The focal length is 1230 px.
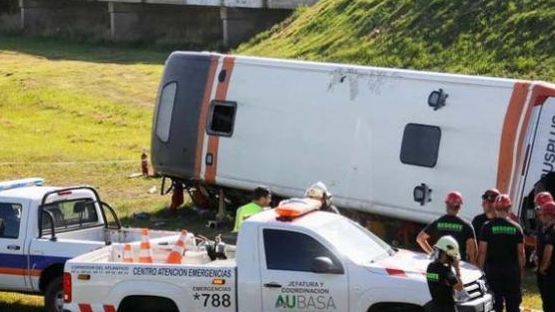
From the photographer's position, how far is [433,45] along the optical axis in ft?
118

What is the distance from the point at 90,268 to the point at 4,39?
56112mm

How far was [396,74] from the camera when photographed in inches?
733

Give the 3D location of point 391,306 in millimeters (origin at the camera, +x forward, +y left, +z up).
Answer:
(12229, -1133, -1497)

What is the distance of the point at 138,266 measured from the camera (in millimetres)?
12819

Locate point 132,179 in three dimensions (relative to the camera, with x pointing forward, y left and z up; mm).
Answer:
(25926, 3041, -485)

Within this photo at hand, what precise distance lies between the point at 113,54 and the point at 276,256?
44108 millimetres

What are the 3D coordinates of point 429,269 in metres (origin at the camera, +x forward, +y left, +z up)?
(11.51, -1.42, -1.06)

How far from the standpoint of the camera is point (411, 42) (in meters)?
37.0

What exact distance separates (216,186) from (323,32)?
71.1 ft

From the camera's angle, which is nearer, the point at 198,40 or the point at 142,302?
the point at 142,302

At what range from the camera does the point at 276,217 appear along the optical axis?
12750 millimetres

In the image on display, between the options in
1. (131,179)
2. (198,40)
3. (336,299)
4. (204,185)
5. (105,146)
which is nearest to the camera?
(336,299)

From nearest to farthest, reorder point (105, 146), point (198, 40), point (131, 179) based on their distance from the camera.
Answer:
point (131, 179) < point (105, 146) < point (198, 40)

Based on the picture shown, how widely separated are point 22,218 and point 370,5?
28.5 meters

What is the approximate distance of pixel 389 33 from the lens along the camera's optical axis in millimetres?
38622

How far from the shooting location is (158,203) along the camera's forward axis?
76.9 ft

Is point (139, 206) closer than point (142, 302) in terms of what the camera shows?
No

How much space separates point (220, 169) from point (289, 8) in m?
31.2

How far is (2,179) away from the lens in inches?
1041

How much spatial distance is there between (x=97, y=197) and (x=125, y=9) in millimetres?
48122

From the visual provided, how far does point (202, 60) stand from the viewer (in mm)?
21280

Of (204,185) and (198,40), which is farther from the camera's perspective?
(198,40)
